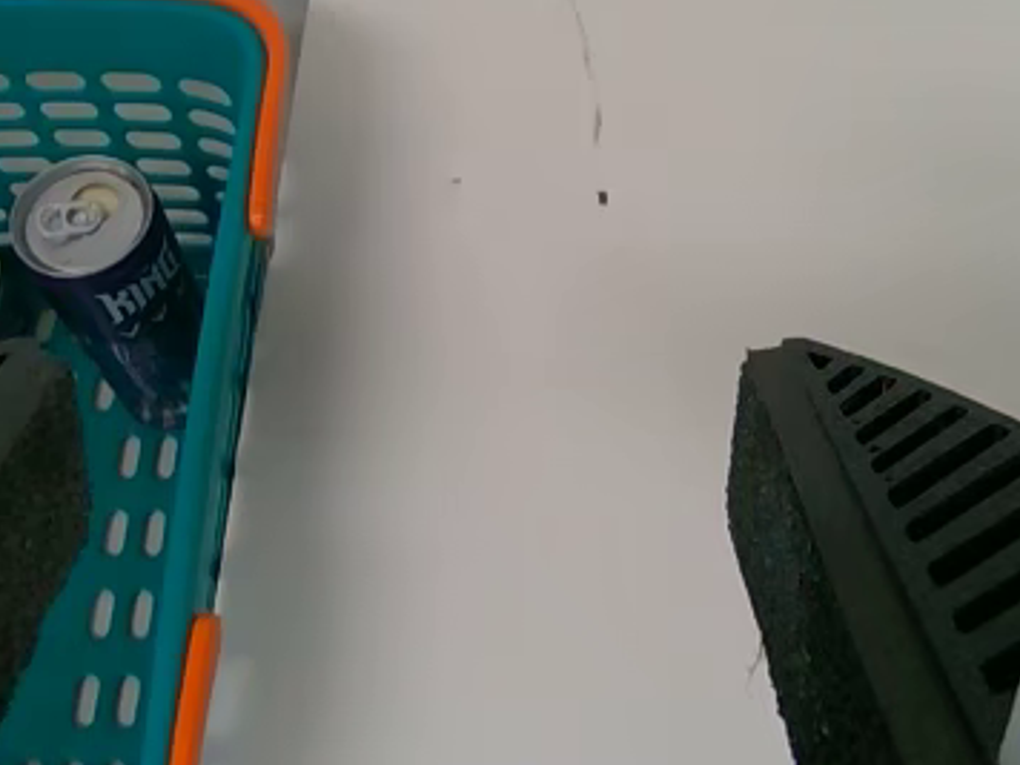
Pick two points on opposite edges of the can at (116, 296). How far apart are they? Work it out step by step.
Actual span ≈ 5.1 cm
Opposite edges: (68, 325), (181, 258)
Apparent span = sqrt((181 - 68)^2 + (325 - 258)^2) = 131 px
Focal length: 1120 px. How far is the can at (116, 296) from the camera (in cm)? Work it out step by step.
Depth = focal length * actual span / apparent span = 1120 * 5.1 / 131 = 43.6 cm
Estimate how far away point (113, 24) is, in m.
0.45
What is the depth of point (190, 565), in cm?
30.2
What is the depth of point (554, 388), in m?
0.40
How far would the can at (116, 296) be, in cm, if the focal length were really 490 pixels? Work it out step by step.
Depth = focal length * actual span / apparent span = 490 * 5.1 / 131 = 19.1 cm
